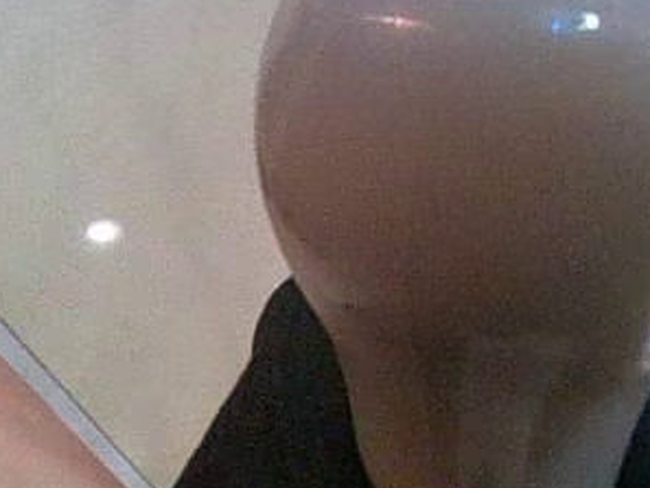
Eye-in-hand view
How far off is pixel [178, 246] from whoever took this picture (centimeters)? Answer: 75.6 cm
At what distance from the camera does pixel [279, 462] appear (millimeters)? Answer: 63 mm
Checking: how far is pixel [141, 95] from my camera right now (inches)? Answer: 26.7 in
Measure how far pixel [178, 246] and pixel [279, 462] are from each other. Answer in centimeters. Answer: 70.3 cm
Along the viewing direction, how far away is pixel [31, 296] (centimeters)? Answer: 67.1 cm
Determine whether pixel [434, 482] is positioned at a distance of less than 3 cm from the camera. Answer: no
